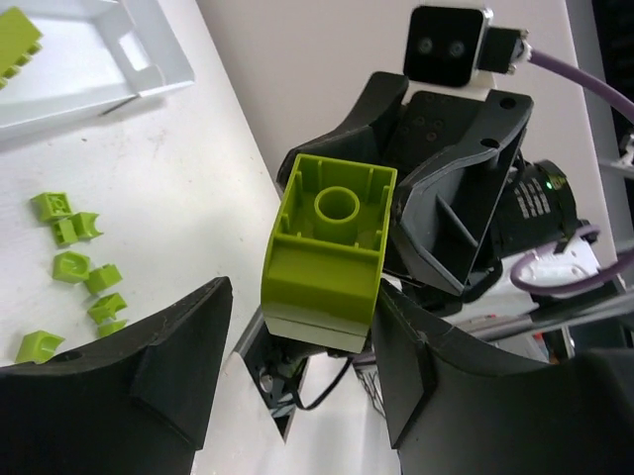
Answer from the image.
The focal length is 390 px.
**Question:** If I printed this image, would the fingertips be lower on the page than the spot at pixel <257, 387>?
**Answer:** No.

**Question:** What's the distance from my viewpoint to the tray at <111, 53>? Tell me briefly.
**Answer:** 0.359 meters, roughly.

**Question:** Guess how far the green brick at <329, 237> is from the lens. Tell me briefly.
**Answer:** Close to 0.121 meters.

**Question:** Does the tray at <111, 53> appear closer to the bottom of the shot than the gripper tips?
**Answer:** No.

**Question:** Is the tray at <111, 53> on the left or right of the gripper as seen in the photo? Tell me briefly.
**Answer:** Left.

